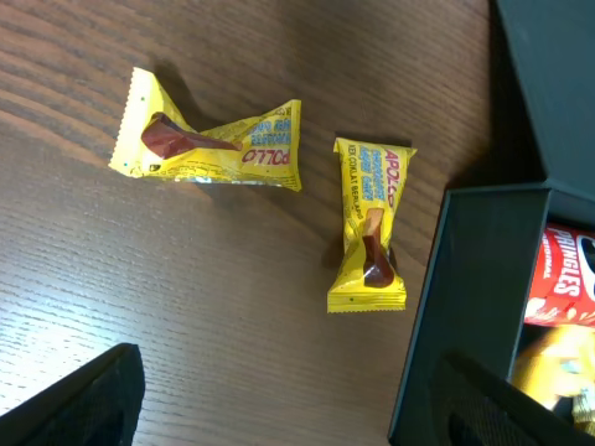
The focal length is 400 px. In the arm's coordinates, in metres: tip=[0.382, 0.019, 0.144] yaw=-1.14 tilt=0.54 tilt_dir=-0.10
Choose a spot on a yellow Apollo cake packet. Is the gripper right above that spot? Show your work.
Yellow Apollo cake packet: pixel (241, 153)
Where the gripper would land: (208, 279)
Offset right in the picture: about 0.012 m
Offset up in the picture: about 0.071 m
Picture right, in the arm's axes = (cos(yaw), sin(yaw)) = (cos(-1.14), sin(-1.14)) = (0.418, -0.909)
Picture up, in the arm's axes = (-sin(yaw), cos(yaw)) = (0.909, 0.418)
Move = offset right * picture right + offset up * picture up = 0.012 * (0.418, -0.909) + 0.071 * (0.909, 0.418) = (0.070, 0.019) m
New position = tip + move = (0.382, 0.019) + (0.070, 0.019) = (0.452, 0.038) m
Length of the move = sqrt(0.070^2 + 0.019^2) = 0.073 m
Lined up (within 0.02 m)? 0.073 >= 0.02, so no
